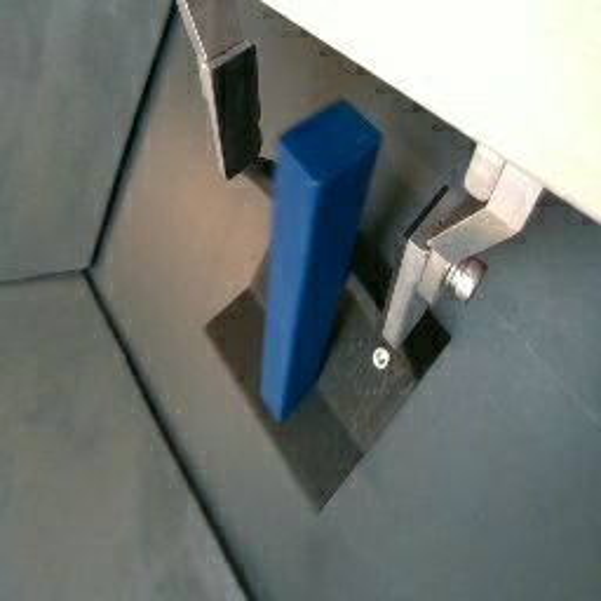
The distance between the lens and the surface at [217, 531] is 32.2 cm.
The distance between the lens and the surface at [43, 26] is 29.7 cm.
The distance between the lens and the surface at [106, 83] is 31.6 cm.
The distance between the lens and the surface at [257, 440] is 28.9 cm.
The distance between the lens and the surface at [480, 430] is 20.1 cm.
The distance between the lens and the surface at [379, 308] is 17.0 cm.
